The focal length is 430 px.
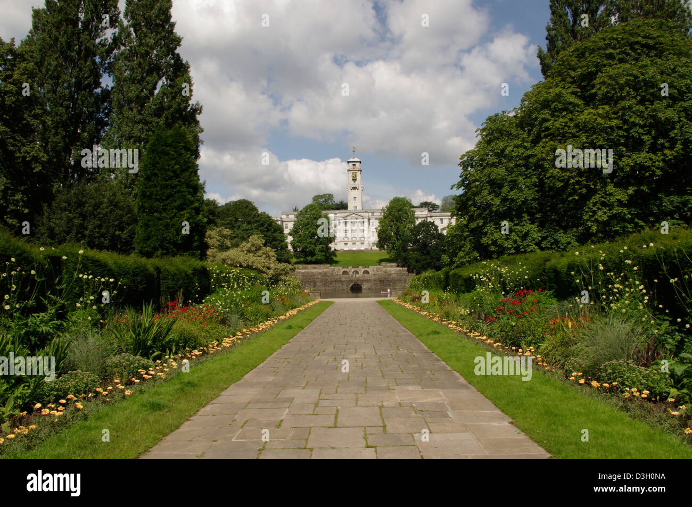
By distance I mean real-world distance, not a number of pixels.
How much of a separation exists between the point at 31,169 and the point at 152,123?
19.8 feet

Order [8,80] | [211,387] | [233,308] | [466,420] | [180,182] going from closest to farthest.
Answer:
[466,420]
[211,387]
[233,308]
[180,182]
[8,80]

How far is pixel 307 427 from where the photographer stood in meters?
4.21

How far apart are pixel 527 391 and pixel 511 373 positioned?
3.73 feet

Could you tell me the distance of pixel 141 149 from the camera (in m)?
22.6

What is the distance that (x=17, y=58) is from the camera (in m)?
19.1

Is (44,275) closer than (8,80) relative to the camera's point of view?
Yes

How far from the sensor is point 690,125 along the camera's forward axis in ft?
48.8

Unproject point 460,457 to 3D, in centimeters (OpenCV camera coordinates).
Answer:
(92, 163, 345)

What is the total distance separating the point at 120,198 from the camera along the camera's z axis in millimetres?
21906

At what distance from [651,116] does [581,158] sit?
259cm

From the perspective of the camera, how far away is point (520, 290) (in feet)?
37.4

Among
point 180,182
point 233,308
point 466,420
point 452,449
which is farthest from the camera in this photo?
point 180,182

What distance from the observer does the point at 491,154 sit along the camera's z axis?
22312 millimetres

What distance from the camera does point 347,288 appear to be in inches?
2562

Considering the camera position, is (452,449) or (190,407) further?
(190,407)

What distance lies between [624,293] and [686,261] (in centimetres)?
151

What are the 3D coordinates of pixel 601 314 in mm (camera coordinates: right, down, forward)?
(4315, 1033, 7297)

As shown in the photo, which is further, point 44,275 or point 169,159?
point 169,159

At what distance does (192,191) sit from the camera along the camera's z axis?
1572 centimetres

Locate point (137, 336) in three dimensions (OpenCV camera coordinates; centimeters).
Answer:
(-336, 134, 696)

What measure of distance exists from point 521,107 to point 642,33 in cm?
575

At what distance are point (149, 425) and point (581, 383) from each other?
5149 millimetres
